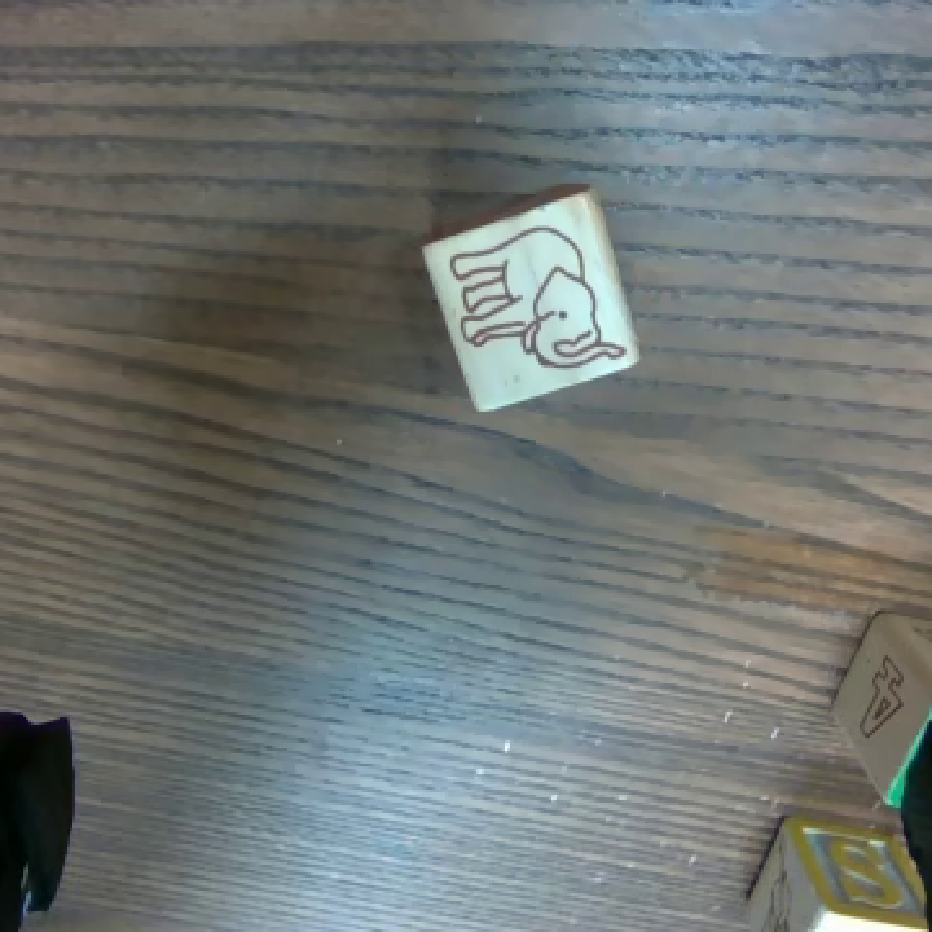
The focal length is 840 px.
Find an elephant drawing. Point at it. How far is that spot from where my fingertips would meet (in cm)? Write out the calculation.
Where the fingertips would meet: pixel (448, 765), depth: about 9.5 cm
Elephant drawing: pixel (526, 304), depth: about 13.9 cm
Ahead = object depth - fingertip depth = 13.9 - 9.5 = 4.4 cm
Right of the fingertips: about 1.2 cm
Down from the fingertips: about -6.1 cm
Total distance = sqrt(ahead^2 + right^2 + down^2) = sqrt(4.4^2 + 1.2^2 + (-6.1)^2) = 7.6 cm
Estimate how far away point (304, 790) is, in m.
0.21
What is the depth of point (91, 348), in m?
0.17
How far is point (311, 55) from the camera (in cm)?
15.5
